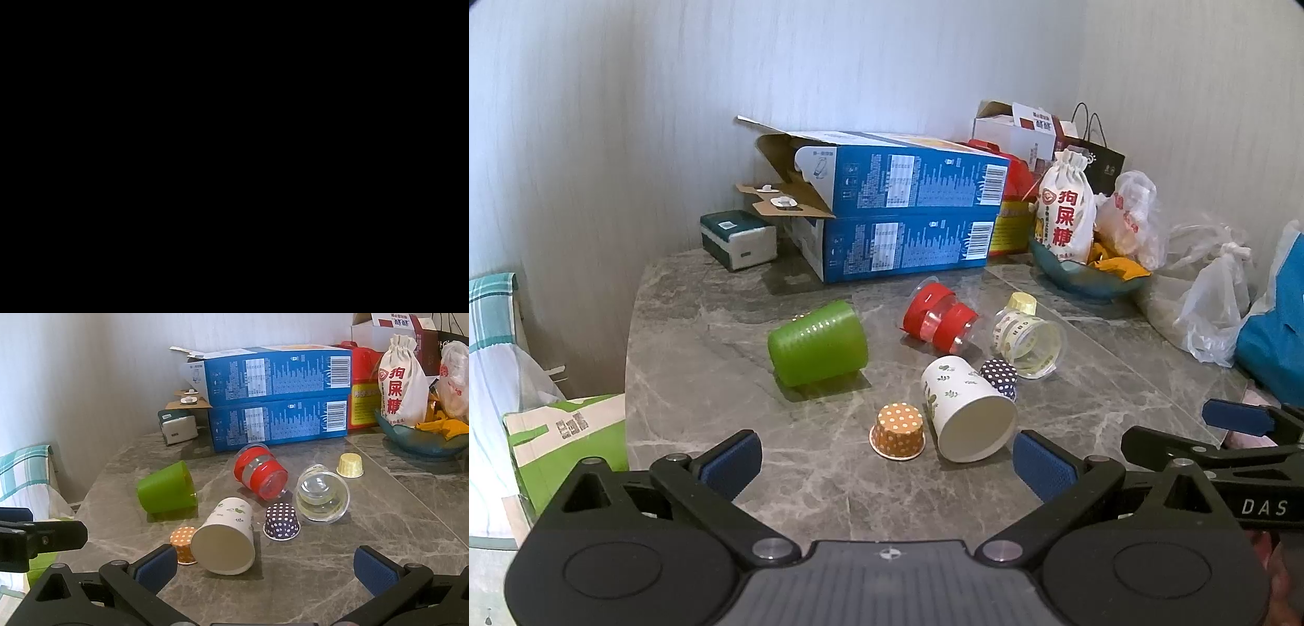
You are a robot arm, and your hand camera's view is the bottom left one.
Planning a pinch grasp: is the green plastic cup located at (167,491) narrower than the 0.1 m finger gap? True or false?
true
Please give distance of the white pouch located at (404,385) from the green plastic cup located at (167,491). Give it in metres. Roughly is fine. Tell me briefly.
Estimated: 0.46 m.
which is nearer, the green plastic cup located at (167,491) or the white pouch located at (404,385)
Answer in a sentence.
The green plastic cup is closer.
